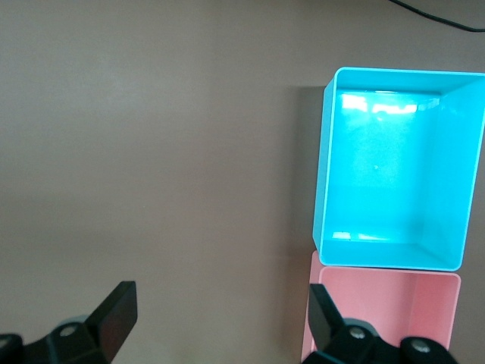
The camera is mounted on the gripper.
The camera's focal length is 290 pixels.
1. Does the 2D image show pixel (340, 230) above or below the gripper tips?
above
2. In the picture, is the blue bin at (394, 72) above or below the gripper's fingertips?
above
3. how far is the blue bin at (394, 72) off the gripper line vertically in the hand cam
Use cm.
up by 19.5cm
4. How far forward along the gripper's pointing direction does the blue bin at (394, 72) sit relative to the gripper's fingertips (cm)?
about 30.1cm
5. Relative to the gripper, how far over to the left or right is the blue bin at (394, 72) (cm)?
right by 24.2cm
